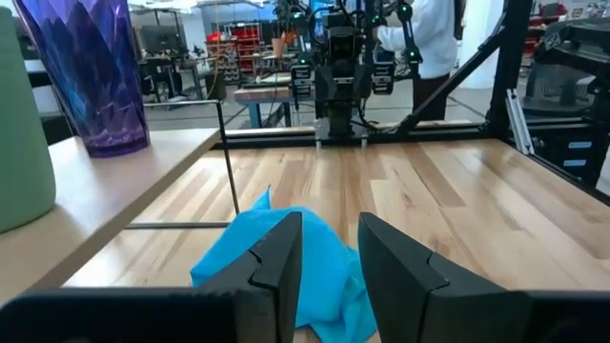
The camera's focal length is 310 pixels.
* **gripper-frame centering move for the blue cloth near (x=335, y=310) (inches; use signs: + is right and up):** +0.6, -5.9
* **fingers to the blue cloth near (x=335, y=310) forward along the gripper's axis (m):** 0.117
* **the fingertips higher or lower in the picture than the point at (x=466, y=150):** lower
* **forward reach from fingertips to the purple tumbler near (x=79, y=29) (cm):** 19.3
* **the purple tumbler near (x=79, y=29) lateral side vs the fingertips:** left
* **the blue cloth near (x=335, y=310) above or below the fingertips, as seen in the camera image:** below
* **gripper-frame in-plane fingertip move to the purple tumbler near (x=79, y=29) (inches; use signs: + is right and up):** -8.2, +3.3
